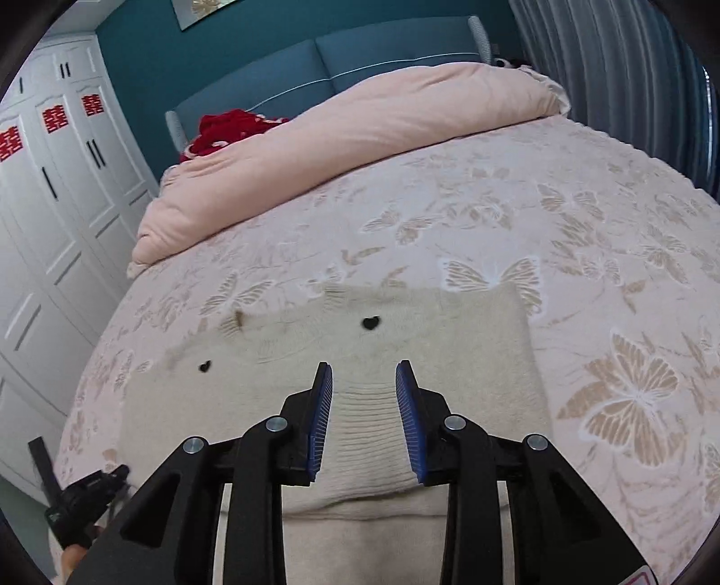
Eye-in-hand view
From the camera's point of view, how much farther is pixel (289, 68) than the rolled pink duvet @ (361, 131)? Tell me briefly.
Answer:
By about 41.0 centimetres.
How far is the cream knit sweater @ (471, 342) from where the picture was taken? Tell me briefly.
Answer:
Maybe 24.8 centimetres.
Depth-wise, the butterfly-print bed cover @ (584, 226) or pixel (488, 150): which comes first? Tell me briefly.
Answer:
the butterfly-print bed cover @ (584, 226)
Give me the depth of pixel (211, 378). Answer in a sentence.
Answer:
I'd estimate 31.4 centimetres.
Order pixel (311, 150) and pixel (514, 354) by distance to the camera: which is closest? Answer in a sentence.
Answer:
Pixel (514, 354) is the nearer one.
What's the distance from my viewpoint to pixel (584, 303)? Answer in a sentence.
Answer:
It's about 22.9 centimetres away.
How far are the cream knit sweater @ (471, 342) and the rolled pink duvet @ (361, 131) from each other? Answer in a sentence.
Answer:
I'd say 67.5 centimetres.
does pixel (284, 345) exceed 71 centimetres in distance from the camera
Return a boolean.
Answer:
false
